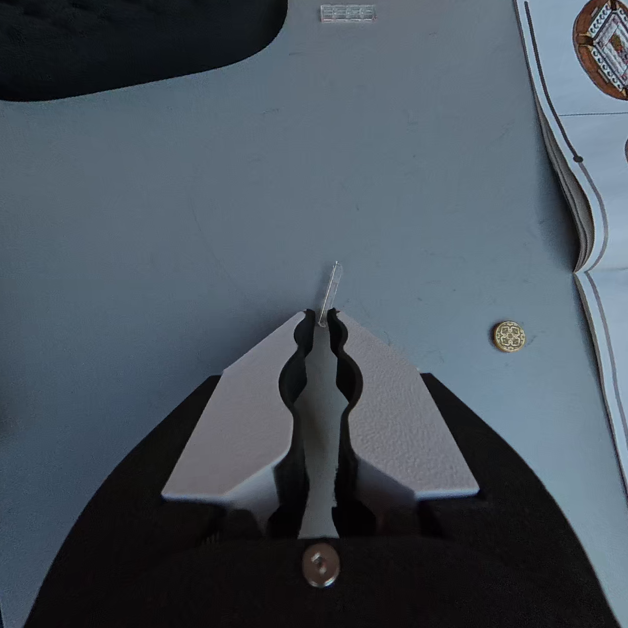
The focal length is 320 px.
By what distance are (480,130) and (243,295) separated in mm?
162

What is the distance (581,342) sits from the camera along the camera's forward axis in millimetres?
160

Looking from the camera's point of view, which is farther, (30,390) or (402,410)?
(30,390)

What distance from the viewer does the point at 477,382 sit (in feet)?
0.50

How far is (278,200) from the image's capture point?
0.570 ft

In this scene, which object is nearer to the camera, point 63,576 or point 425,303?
point 63,576

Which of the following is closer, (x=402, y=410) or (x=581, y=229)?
(x=402, y=410)

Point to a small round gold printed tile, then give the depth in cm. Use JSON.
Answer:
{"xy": [509, 336], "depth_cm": 15.7}

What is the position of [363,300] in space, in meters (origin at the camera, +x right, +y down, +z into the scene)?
(0.026, -0.006, 0.162)

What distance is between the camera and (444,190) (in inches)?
7.01

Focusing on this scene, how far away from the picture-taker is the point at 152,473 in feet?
0.22

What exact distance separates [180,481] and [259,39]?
22.1cm

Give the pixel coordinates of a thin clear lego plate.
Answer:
(329,292)

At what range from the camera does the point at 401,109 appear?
0.620 ft

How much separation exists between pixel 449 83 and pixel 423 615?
0.788ft

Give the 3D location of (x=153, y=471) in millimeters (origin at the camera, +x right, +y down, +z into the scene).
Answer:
(-34, 34, 67)

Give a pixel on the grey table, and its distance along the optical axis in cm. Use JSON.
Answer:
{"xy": [151, 207], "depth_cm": 17.1}

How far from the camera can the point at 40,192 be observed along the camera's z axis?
171 mm

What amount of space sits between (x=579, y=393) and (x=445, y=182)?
12.9 centimetres

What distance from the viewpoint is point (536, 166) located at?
183 millimetres
